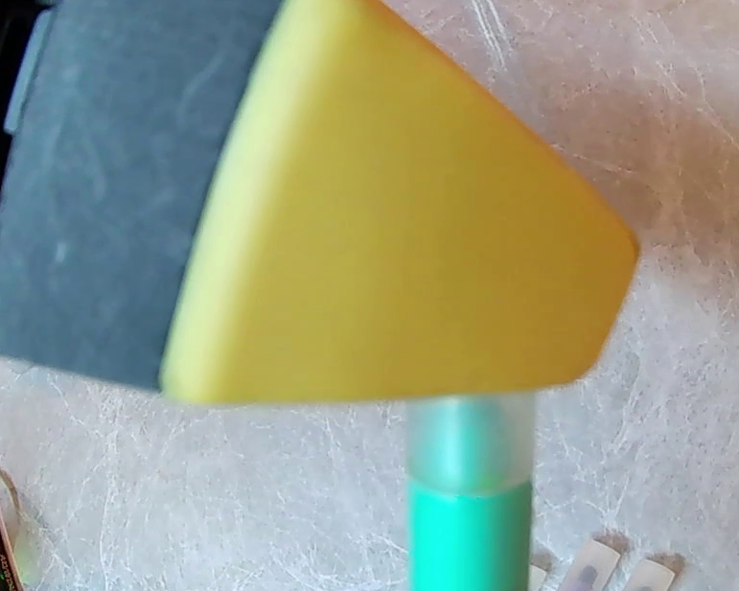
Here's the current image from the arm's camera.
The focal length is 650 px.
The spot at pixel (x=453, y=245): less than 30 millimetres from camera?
no

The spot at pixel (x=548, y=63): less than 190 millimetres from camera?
no

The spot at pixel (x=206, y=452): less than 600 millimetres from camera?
yes

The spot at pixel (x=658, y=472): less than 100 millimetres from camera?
no

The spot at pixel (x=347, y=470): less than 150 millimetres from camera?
no

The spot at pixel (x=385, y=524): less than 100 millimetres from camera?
no

